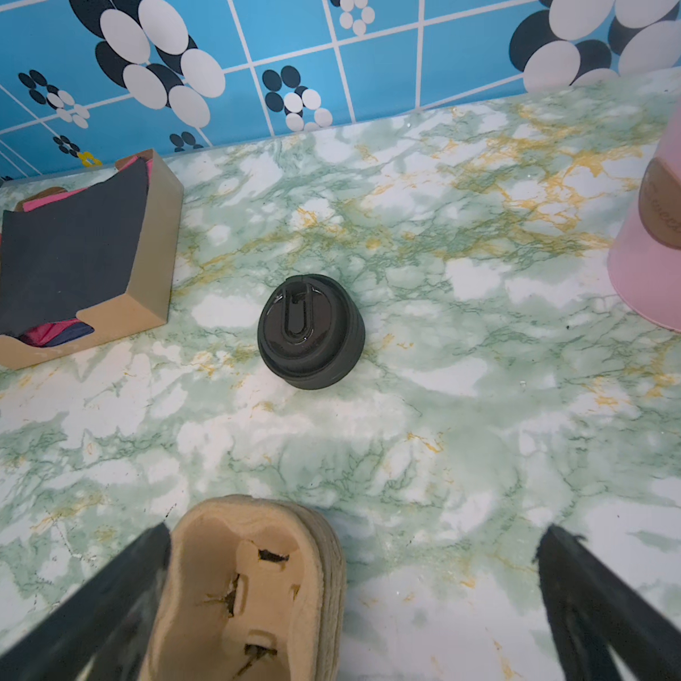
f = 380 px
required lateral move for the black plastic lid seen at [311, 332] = Left.
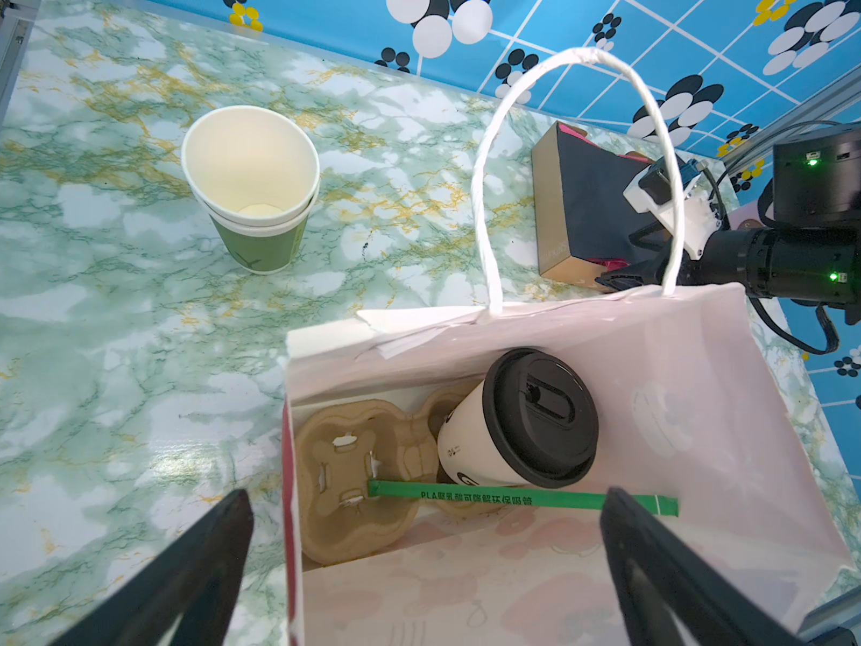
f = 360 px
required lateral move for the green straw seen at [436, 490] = Right.
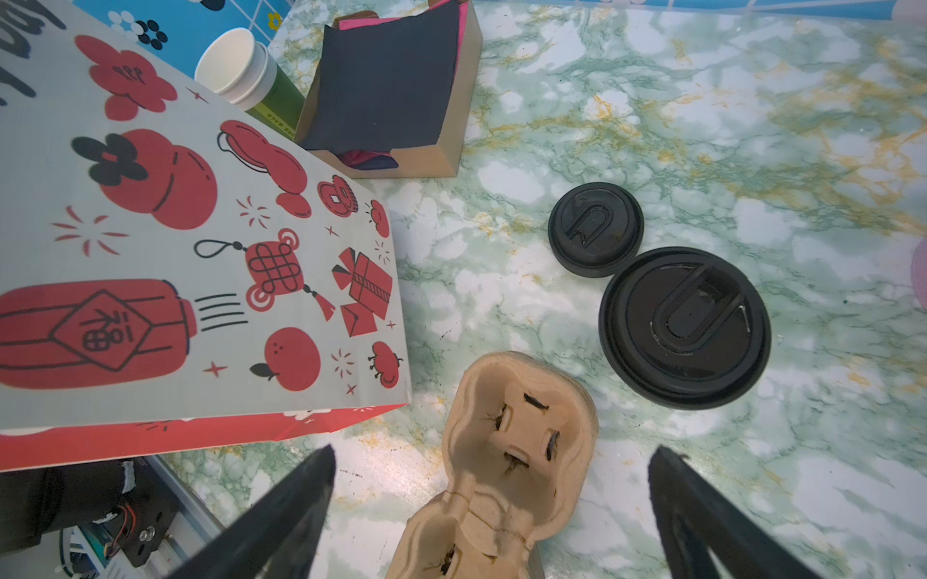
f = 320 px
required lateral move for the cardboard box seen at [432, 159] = Left.
